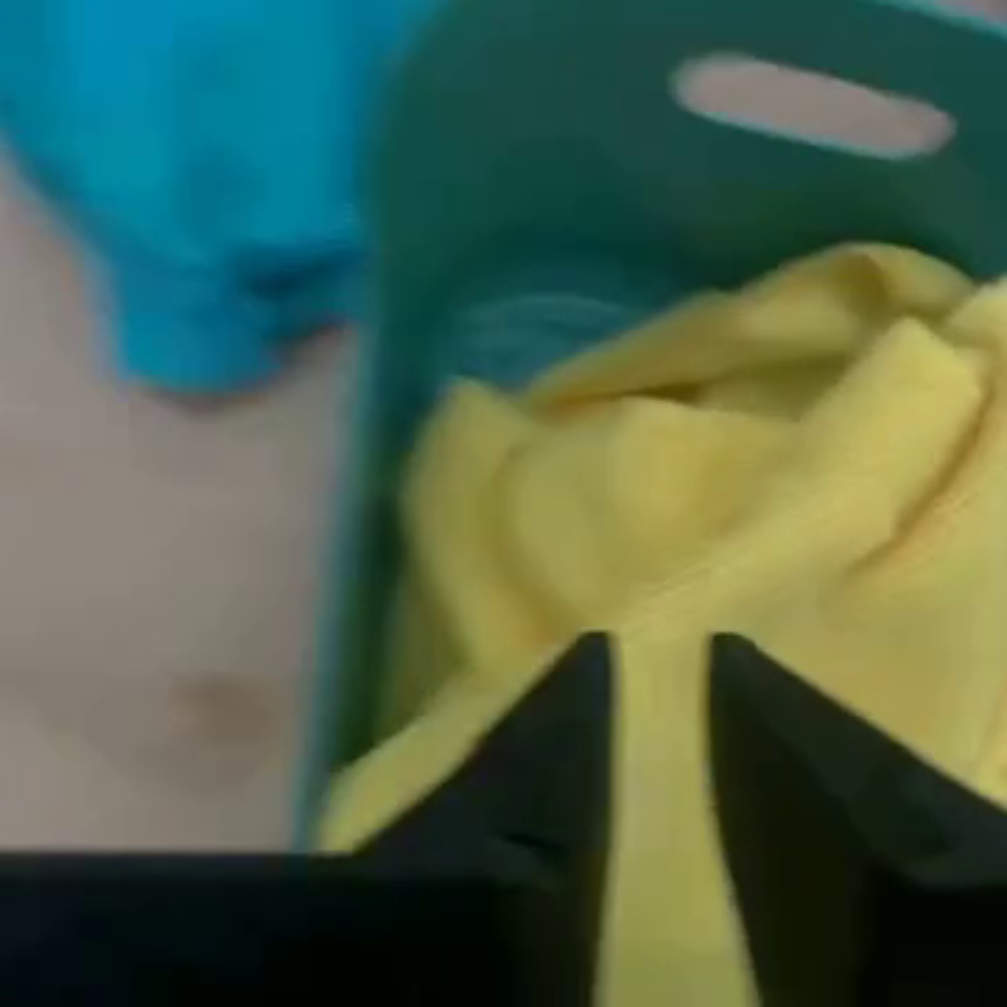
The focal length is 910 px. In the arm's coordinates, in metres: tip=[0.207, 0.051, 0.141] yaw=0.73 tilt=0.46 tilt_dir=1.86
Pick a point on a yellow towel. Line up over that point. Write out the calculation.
Yellow towel: pixel (801, 476)
Where the gripper would land: (563, 617)
Offset right in the image ≈ 0.034 m
Offset up in the image ≈ 0.026 m
Image right, in the arm's axes = (cos(yaw), sin(yaw)) = (cos(0.73), sin(0.73)) = (0.745, 0.667)
Image up, in the arm's axes = (-sin(yaw), cos(yaw)) = (-0.667, 0.745)
Move = offset right × image right + offset up × image up = 0.034 × (0.745, 0.667) + 0.026 × (-0.667, 0.745) = (0.008, 0.042) m
Target = tip + move = (0.207, 0.051) + (0.008, 0.042) = (0.215, 0.093) m
Distance to move = √(0.008² + 0.042²) = 0.043 m
Already lined up (within 0.02 m)? 0.043 ≥ 0.02, so no
